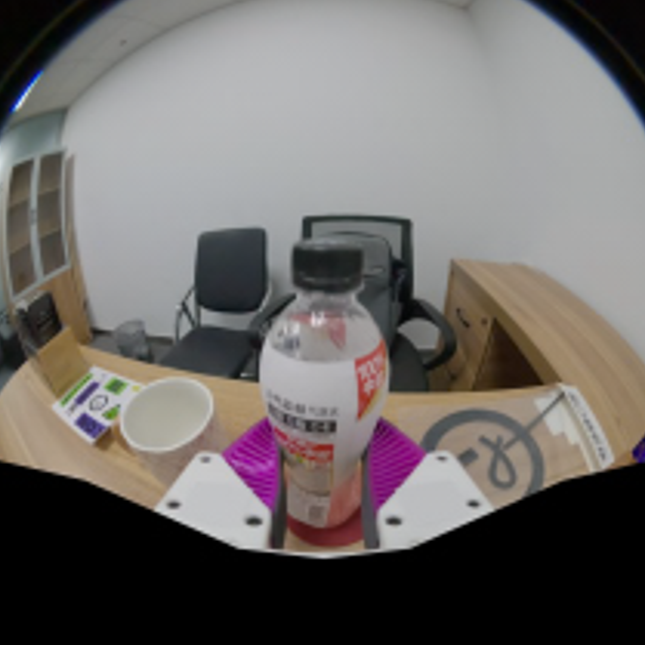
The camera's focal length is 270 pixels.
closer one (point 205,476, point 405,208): Point 205,476
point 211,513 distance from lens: 6 cm
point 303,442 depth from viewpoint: 10 cm
